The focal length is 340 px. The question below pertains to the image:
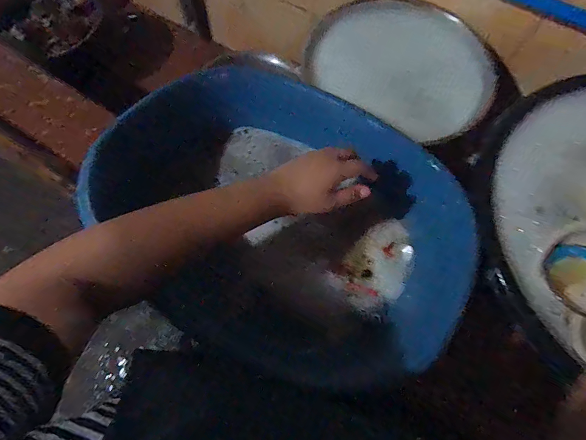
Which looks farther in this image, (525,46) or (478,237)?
(525,46)

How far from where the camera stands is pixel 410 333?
0.443 meters

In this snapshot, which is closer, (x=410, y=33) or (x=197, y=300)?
(x=197, y=300)

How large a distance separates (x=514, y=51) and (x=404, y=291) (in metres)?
0.476

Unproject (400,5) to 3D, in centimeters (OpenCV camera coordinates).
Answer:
(19.8, -39.6, 62.6)

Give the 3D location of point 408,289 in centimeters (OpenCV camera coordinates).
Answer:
(15.7, 9.6, 47.2)

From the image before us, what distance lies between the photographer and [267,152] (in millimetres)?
566

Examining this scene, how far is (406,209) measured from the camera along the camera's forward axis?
507 mm

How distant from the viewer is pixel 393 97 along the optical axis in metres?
0.563

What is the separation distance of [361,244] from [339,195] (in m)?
0.137

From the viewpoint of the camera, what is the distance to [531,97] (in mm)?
499

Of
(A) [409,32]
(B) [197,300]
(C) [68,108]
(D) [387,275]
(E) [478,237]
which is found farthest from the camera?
(C) [68,108]

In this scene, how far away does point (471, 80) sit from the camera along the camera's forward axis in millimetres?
560

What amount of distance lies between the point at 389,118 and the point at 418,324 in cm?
30.9

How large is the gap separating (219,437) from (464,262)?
0.352 metres

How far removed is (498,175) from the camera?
45.2cm

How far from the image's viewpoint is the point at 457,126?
52.1cm

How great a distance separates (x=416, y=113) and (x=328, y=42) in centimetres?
19.9

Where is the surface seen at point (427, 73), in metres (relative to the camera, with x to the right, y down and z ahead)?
(0.227, -0.248, 0.576)

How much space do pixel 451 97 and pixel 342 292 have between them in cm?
36.0

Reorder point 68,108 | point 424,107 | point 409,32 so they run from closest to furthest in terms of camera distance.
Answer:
point 424,107 < point 409,32 < point 68,108

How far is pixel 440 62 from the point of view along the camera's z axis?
1.897 ft

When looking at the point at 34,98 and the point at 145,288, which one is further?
the point at 34,98
